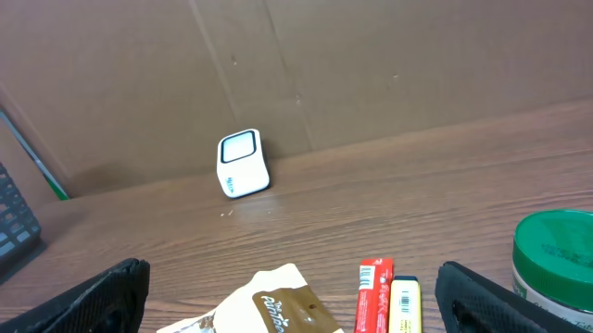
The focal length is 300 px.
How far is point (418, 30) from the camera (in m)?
0.50
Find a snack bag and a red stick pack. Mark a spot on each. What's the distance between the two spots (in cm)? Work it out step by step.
Snack bag: pixel (274, 305), depth ≈ 28.8 cm
Red stick pack: pixel (375, 267), depth ≈ 30.8 cm
Offset across the image ≈ 10.7 cm
Depth offset = 30.8 - 28.8 = 2.0 cm
Straight-line distance = sqrt(offset across the image^2 + depth offset^2) = sqrt(10.7^2 + 2.0^2) = 10.9 cm
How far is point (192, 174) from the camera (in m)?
0.77
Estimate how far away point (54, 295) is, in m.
0.47
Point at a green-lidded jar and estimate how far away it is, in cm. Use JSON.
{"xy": [552, 244], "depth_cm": 18.2}
